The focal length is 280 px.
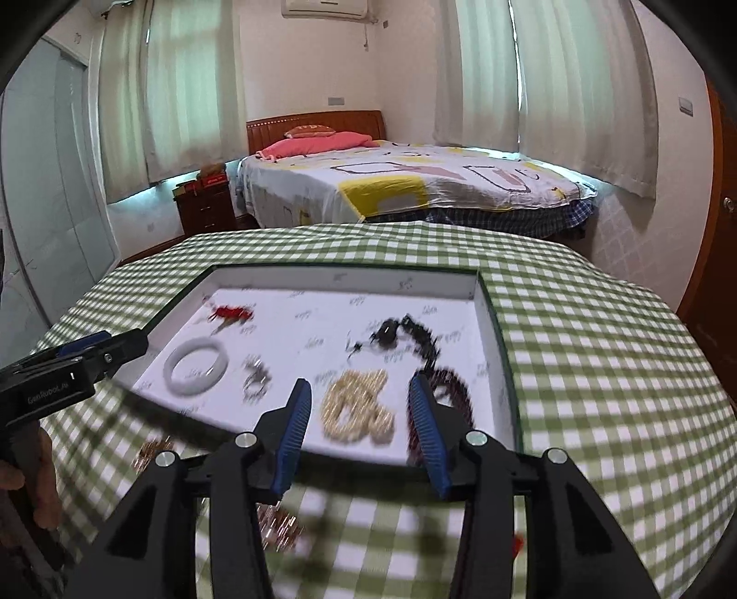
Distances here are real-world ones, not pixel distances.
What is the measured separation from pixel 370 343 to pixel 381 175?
20.84 inches

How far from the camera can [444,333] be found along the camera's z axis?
0.252 m

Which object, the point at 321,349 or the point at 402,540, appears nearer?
the point at 402,540

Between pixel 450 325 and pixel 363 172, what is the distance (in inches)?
22.49

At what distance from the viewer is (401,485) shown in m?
0.146

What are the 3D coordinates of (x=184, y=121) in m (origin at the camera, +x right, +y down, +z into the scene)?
(-1.457, -1.617, 1.584)

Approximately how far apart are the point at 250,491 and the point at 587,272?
50.4 cm

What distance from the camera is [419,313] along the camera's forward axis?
27.8 centimetres

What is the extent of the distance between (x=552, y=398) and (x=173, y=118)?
272.6 cm

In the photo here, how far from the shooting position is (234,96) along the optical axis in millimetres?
1627

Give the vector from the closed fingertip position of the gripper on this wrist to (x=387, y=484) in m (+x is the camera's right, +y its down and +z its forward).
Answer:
(0.015, 0.064, 0.018)

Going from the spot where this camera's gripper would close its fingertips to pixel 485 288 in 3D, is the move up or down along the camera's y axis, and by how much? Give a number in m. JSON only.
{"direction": "up", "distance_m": 0.063}

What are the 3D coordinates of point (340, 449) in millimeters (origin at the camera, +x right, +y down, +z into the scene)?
(-13, 86, 169)

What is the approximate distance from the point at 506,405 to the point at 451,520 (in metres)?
0.081

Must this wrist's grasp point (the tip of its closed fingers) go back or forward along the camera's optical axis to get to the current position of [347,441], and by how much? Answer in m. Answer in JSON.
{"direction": "forward", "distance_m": 0.043}

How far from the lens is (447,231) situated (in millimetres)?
503

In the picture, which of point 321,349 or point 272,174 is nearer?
point 321,349

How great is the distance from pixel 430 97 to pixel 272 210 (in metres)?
1.804

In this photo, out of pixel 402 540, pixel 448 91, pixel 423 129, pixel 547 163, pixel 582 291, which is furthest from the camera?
pixel 423 129

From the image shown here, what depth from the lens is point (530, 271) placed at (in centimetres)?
33.9

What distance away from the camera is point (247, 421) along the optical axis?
187mm

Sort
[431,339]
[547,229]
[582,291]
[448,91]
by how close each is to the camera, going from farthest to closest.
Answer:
[448,91] → [547,229] → [582,291] → [431,339]

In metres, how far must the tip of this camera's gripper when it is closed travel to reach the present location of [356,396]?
0.062

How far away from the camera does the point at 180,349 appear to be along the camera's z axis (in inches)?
9.50

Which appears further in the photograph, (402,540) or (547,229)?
(547,229)

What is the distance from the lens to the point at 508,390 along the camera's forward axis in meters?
0.161

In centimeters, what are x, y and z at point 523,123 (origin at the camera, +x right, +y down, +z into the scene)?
(100.1, -117.4, 120.2)
